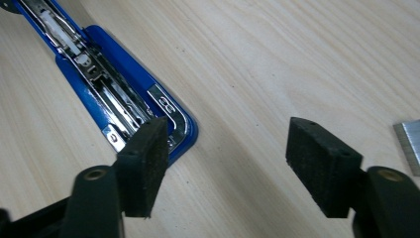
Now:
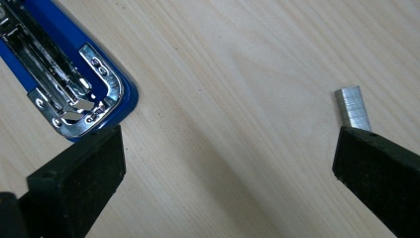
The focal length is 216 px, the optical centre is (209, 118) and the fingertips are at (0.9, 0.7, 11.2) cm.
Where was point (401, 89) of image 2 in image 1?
out of view
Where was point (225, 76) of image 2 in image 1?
[281, 112]
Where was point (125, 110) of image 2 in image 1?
[187, 145]
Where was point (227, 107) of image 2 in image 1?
[284, 141]
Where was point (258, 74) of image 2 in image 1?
[313, 109]
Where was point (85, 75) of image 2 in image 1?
[155, 113]
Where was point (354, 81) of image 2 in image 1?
[412, 115]
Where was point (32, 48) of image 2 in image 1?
[111, 89]
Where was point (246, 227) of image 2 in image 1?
out of view
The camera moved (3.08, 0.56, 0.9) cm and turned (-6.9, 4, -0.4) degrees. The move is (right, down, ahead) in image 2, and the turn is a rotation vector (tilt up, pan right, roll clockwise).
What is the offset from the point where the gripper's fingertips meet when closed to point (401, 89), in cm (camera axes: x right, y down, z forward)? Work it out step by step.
Same point in image 1: out of view, so can't triangulate
Depth ≈ 14.8 cm
Right of the camera = (x - centre x) × depth / focal length = (401 - 209) × 14.8 / 216 = 13.2 cm
Down from the camera = (y - centre y) × depth / focal length = (89 - 118) × 14.8 / 216 = -2.0 cm
From the fingertips = (right, down, depth) - fingertips = (13.2, -2.0, 14.8) - (0.9, 0.7, 11.2) = (12.3, -2.7, 3.6) cm
Between the fingers? no
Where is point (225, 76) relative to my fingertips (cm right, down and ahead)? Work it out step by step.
Same point in image 1: (281, 112)
Lens distortion: small
Corrected for the turn = (281, 112) rotated by (6.9, -4, 0.4) degrees = (265, 87)
Shift in x = 265 - 225 = 40 px
Pixels from centre = 265 - 209 = 56 px
Depth = (focal length × move right - pixels from centre × move ahead) / shift = (216 × 3.08 - 56 × 0.9) / 40 = (665.28 - 50.4) / 40 = 614.88 / 40 = 15.4 cm
Right of the camera = (x - centre x) × depth / focal length = (225 - 209) × 15.4 / 216 = 1.1 cm
Down from the camera = (y - centre y) × depth / focal length = (76 - 118) × 15.4 / 216 = -3.0 cm
From the fingertips = (right, down, depth) - fingertips = (1.1, -3.0, 15.4) - (0.9, 0.7, 11.2) = (0.2, -3.7, 4.2) cm
Between the fingers? no
